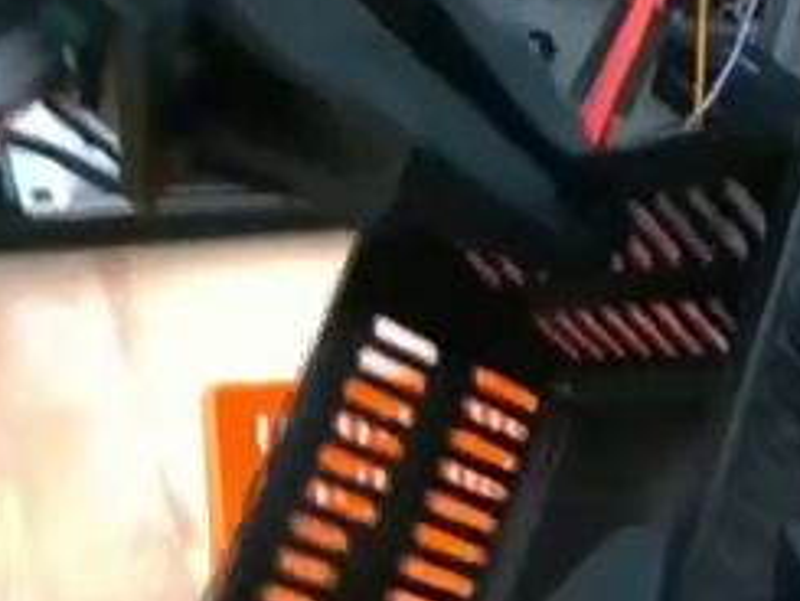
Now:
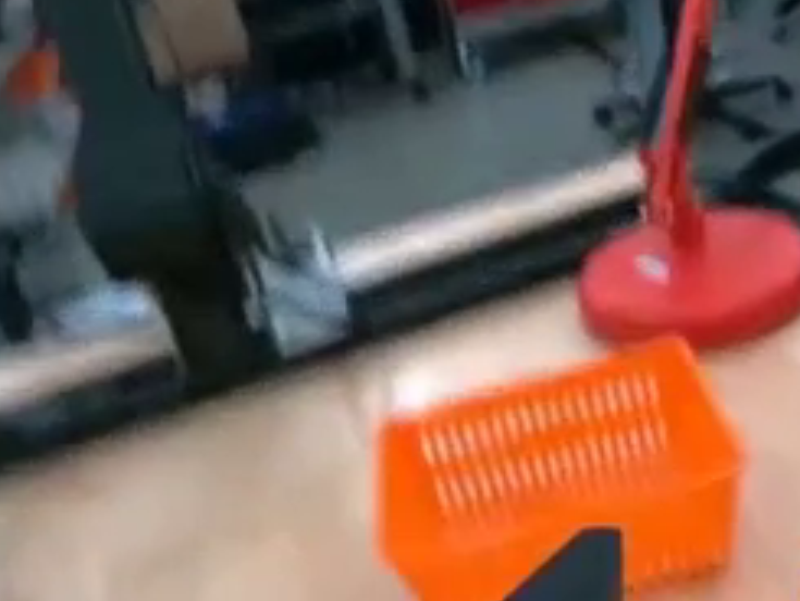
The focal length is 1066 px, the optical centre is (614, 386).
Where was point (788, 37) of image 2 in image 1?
out of view
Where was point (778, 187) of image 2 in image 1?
hidden
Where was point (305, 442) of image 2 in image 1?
[42, 347]
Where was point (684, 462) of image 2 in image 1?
hidden
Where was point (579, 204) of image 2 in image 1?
hidden
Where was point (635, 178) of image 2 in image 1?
hidden
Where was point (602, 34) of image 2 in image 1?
out of view
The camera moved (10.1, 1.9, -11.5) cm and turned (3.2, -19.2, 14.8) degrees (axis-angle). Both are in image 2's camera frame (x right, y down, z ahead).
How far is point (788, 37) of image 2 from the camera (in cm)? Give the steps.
In image 1: out of view, so can't triangulate
Estimated depth ≈ 403.2 cm
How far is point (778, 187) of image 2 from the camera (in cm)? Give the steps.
In image 1: hidden, so can't triangulate
Estimated depth ≈ 72.0 cm
